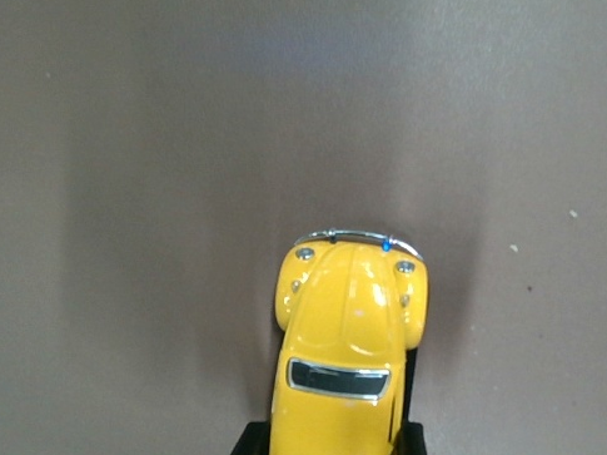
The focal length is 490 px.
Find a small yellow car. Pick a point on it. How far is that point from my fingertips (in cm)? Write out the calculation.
Where the fingertips would meet: at (336, 450), depth ≈ 16.4 cm
Small yellow car: at (349, 302), depth ≈ 13.9 cm
Ahead = object depth − fingertip depth = 13.9 − 16.4 = -2.5 cm
Right of the fingertips ≈ 0.5 cm
Down from the fingertips ≈ -5.2 cm
Straight-line distance = √(ahead² + right² + down²) = √((-2.5)² + 0.5² + (-5.2)²) = 5.8 cm
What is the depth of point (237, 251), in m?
0.17
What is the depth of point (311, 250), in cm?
15.0
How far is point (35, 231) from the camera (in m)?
0.16
